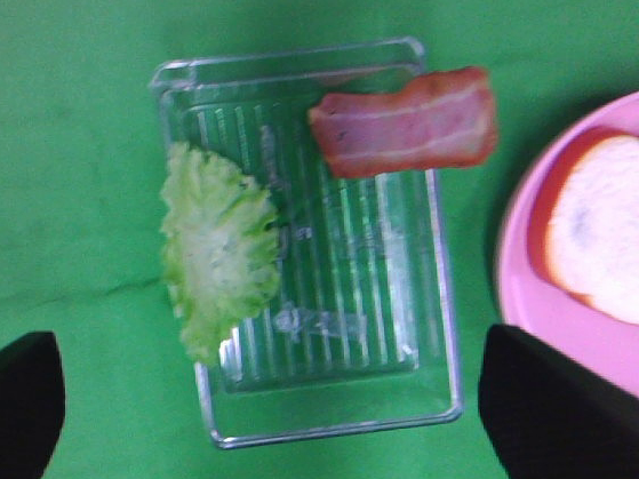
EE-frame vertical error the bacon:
Up 2.1 cm
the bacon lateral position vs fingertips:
Right 7.8 cm
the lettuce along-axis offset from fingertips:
19.0 cm
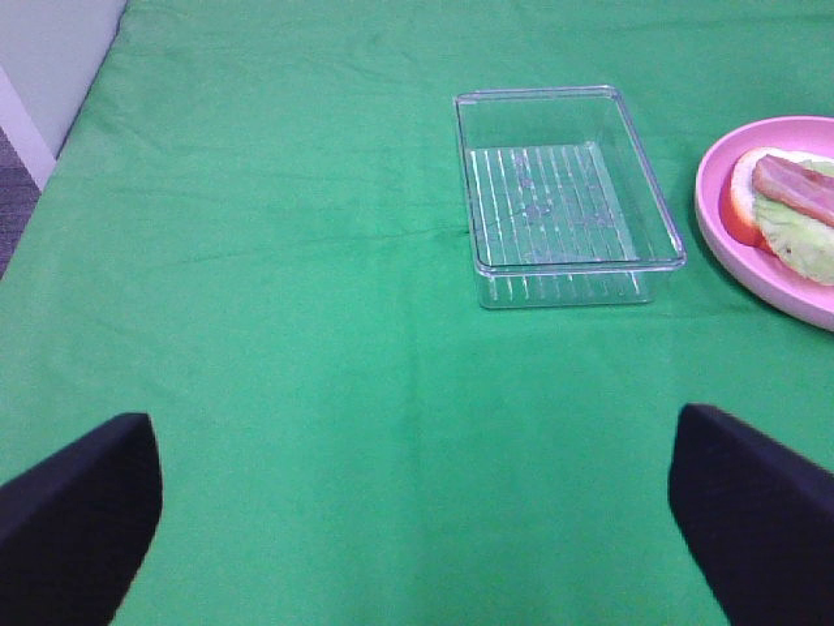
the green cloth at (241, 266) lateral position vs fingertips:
Left 12.2 cm
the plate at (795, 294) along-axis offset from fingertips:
28.3 cm
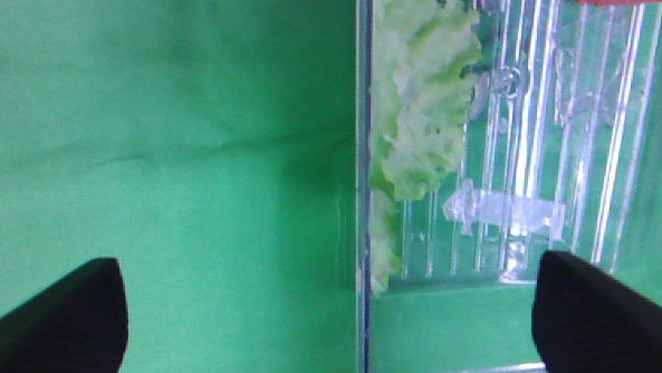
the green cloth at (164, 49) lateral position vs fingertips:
Left 5.8 cm
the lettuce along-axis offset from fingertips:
10.7 cm
